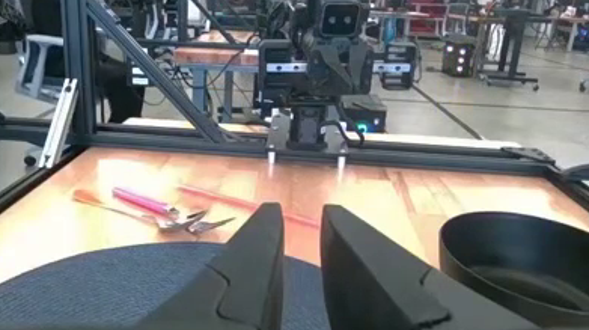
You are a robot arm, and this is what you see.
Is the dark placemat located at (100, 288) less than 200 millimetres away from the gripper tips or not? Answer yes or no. No.
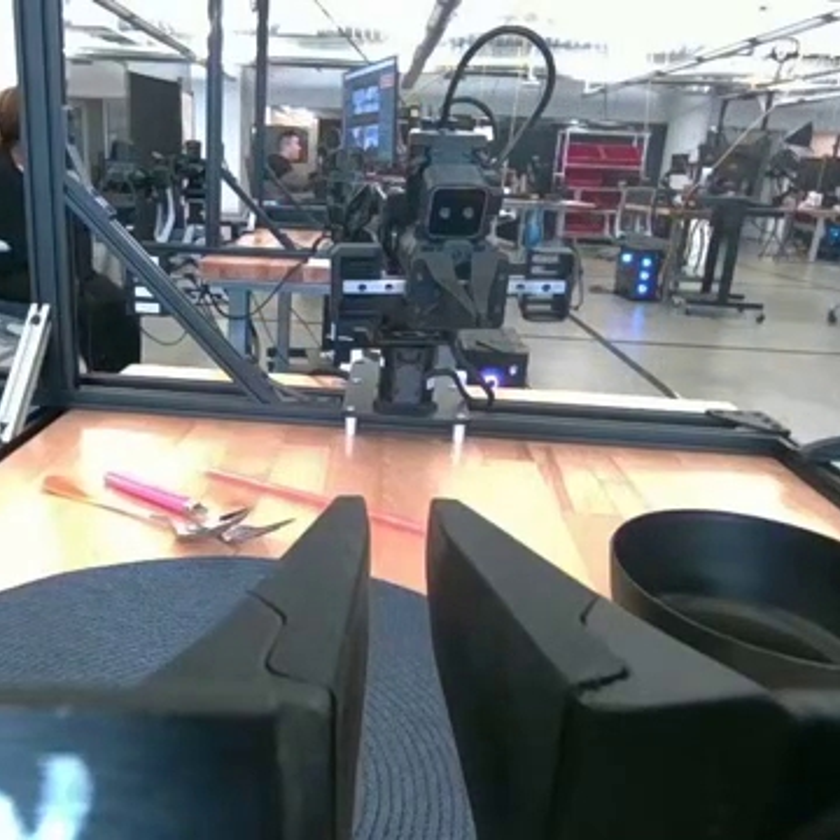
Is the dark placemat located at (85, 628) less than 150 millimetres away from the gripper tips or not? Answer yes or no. No.
